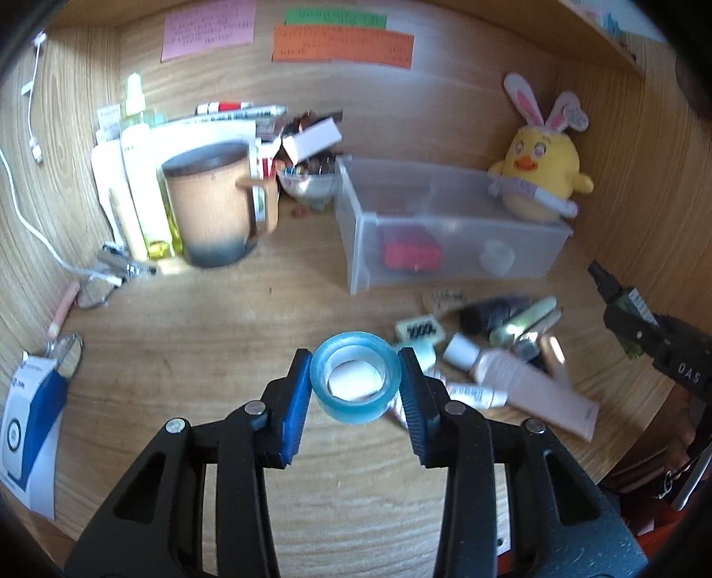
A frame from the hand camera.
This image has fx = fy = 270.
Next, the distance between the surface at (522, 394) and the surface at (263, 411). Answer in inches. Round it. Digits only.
7

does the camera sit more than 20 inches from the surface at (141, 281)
No

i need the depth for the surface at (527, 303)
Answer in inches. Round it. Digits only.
9

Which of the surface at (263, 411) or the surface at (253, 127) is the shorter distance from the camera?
surface at (263, 411)

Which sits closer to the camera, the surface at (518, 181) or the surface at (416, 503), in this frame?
surface at (416, 503)

